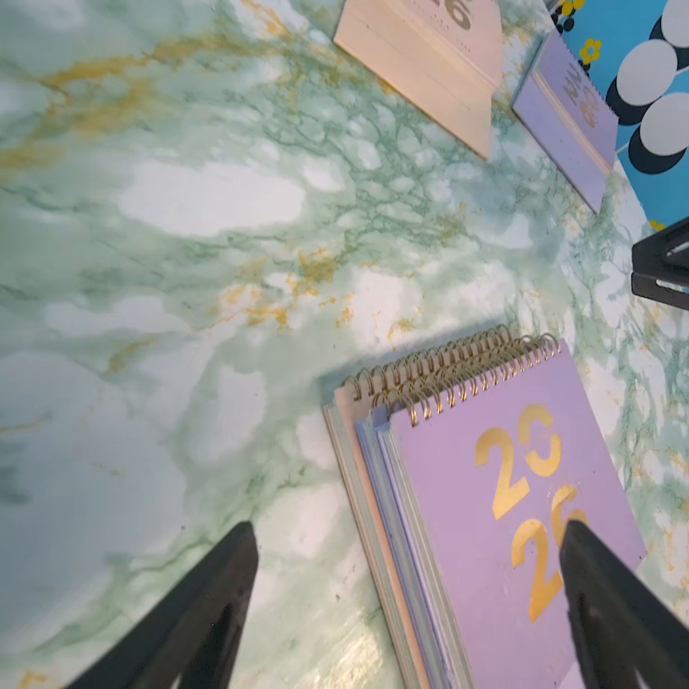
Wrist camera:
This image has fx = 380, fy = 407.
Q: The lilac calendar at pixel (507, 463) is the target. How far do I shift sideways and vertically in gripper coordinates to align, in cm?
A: Aligning the claw with the lilac calendar at pixel (507, 463) in the gripper frame takes 5.3 cm to the right and 5.7 cm down.
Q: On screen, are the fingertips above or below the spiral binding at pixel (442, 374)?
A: The fingertips appear below the spiral binding at pixel (442, 374) in the photo.
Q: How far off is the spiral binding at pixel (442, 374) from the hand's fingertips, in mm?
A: From the end effector fingertips to the spiral binding at pixel (442, 374) it is 122 mm.
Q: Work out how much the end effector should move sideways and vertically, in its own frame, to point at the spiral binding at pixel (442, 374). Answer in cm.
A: To line the gripper up with the spiral binding at pixel (442, 374) in its own frame, it should move 2.3 cm to the right and 3.1 cm down.
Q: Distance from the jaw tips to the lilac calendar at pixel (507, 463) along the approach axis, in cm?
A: Along the tool axis, the lilac calendar at pixel (507, 463) sits beyond the tool tip by 8.0 cm.
